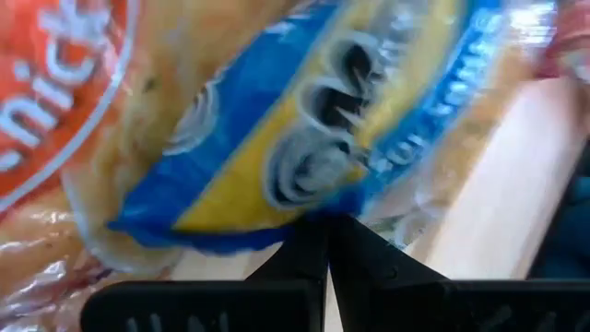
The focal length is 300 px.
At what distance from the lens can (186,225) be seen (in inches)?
2.93

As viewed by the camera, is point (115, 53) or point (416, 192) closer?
point (115, 53)

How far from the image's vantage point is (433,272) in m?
0.062

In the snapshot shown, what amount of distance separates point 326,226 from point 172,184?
0.145 ft

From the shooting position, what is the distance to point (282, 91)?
72 mm

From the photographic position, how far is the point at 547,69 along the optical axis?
17.7 centimetres

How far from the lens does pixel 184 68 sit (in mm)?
84

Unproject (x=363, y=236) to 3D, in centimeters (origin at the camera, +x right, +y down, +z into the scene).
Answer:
(1.7, 1.8, 7.9)

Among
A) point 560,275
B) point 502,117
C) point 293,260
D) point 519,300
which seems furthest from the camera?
point 560,275

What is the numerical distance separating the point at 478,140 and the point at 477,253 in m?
0.075

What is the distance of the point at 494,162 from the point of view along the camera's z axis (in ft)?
0.586

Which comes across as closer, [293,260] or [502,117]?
[293,260]

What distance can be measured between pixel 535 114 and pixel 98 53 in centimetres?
23.3

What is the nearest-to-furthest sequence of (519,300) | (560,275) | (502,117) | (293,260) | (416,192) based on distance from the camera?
(519,300) → (293,260) → (416,192) → (502,117) → (560,275)

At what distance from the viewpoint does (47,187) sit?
0.074 m

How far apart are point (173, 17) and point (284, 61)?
0.115ft

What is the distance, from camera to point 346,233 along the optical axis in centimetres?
8.2

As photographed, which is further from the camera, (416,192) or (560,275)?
(560,275)

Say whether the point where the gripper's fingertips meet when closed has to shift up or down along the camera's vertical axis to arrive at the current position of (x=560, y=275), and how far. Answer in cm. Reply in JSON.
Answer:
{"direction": "down", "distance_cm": 6.7}

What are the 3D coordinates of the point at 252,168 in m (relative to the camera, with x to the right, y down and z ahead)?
(-0.012, 0.000, 0.076)

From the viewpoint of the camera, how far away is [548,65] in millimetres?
175

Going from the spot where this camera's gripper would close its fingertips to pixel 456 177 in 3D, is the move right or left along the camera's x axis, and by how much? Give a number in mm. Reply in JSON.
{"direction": "right", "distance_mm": 77}

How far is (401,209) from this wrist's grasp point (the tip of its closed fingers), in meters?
0.054

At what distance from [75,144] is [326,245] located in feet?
0.228

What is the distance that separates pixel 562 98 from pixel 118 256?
0.272 meters

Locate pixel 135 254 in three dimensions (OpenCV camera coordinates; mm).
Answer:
(-48, 25, 88)

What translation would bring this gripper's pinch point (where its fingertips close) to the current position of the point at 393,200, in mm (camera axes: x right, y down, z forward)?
(34, -5, 30)
